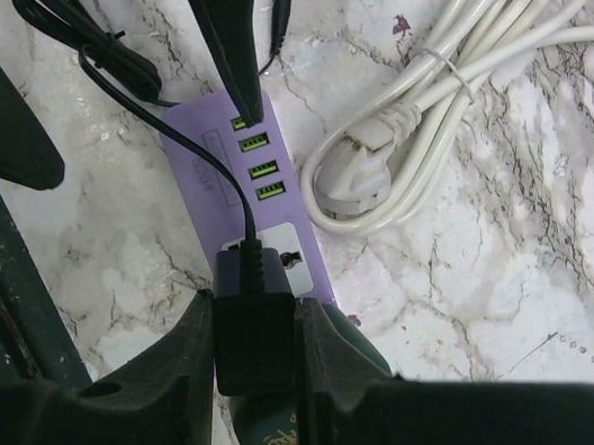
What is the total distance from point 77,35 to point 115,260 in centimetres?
10.2

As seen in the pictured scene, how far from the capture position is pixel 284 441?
0.486 feet

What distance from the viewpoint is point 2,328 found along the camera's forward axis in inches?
8.61

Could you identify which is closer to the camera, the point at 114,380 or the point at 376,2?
the point at 114,380

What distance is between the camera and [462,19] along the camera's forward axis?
0.200 meters

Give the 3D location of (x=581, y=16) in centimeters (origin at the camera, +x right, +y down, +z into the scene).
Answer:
(14.6, -10.6, 23.2)

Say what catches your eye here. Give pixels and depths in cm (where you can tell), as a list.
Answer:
- loose black barrel connector (281, 12): 20.7 cm
- purple power strip (284, 209): 19.5 cm
- coiled white cable (416, 125)
- black plug (254, 333): 13.2 cm

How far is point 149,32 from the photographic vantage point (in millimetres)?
204

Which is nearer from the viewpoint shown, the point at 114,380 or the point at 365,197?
the point at 114,380

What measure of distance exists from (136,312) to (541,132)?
0.765 ft

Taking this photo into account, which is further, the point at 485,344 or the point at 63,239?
the point at 485,344

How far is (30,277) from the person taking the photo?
0.219 metres

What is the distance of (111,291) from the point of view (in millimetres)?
219

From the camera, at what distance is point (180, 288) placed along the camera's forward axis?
0.223 meters

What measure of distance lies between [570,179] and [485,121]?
6.1 cm

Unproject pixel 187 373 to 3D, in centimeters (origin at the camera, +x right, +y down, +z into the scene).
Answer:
(-2.2, 3.1, 8.7)

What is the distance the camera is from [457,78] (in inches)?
7.90

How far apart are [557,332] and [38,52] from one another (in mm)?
312
